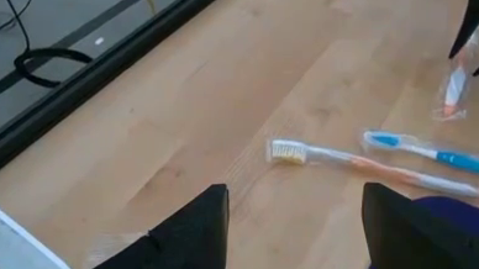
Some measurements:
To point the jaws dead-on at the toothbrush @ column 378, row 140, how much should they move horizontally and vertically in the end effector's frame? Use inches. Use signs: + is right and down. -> [3.9, 3.1]
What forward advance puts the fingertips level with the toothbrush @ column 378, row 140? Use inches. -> 9.3
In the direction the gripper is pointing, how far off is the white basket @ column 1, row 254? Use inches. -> 4.4
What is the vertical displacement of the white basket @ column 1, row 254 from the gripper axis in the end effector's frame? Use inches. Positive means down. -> 4.2
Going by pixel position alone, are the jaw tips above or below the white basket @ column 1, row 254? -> above
